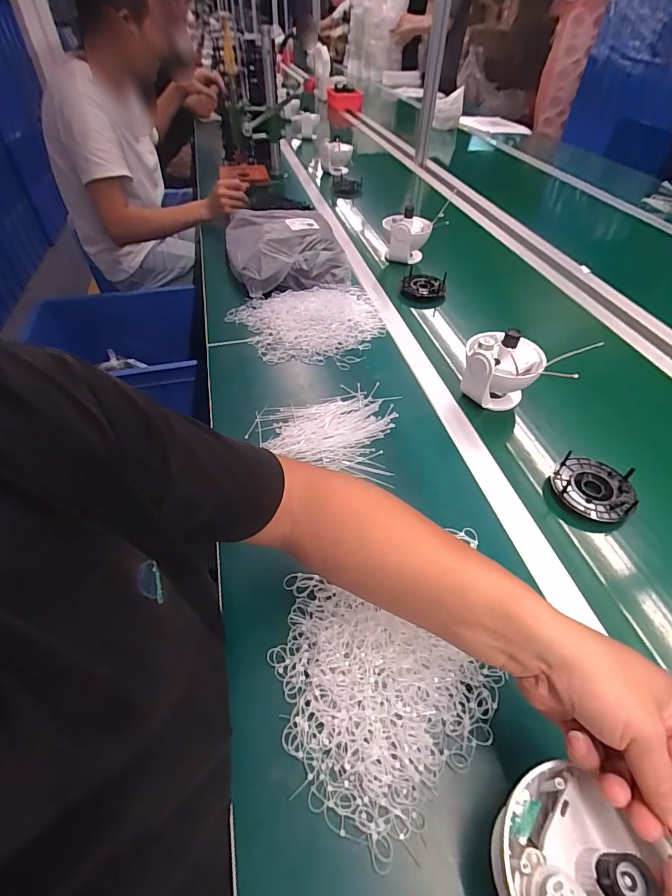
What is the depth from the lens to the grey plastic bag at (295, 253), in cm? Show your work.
Edge pixels: (226, 253), (344, 253)
Physical span parallel to the image plane ≈ 27.1 cm
Span in pixels = 344 − 226 = 118 px
Focal length ≈ 420 px
Distance from the camera = focal length × physical span / span in pixels = 420 × 27.1 / 118 = 96.5 cm
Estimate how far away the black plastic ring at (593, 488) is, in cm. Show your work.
Edge pixels: (548, 478), (638, 501)
Physical span parallel to the image plane ≈ 12.3 cm
Span in pixels = √((638 − 548)² + (501 − 478)²) = 93 px
Distance from the camera = focal length × physical span / span in pixels = 420 × 12.3 / 93 = 55.5 cm
